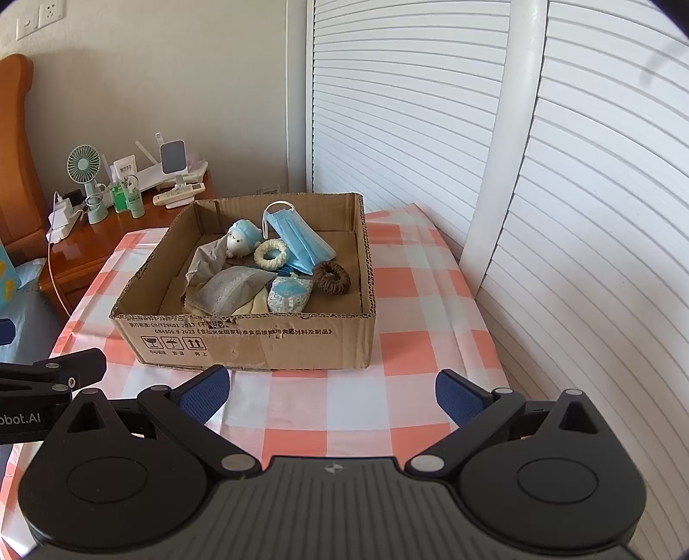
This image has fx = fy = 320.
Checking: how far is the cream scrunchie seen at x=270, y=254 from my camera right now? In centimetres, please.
41.2 centimetres from the camera.
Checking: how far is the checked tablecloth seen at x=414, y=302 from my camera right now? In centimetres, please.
38.4 centimetres from the camera.
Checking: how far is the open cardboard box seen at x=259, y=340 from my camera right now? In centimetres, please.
27.4 centimetres from the camera.
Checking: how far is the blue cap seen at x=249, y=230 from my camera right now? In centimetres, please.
40.5 centimetres from the camera.
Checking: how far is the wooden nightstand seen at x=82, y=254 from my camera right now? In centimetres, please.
56.3 centimetres from the camera.
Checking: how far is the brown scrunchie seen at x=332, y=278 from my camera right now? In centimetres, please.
36.2 centimetres from the camera.
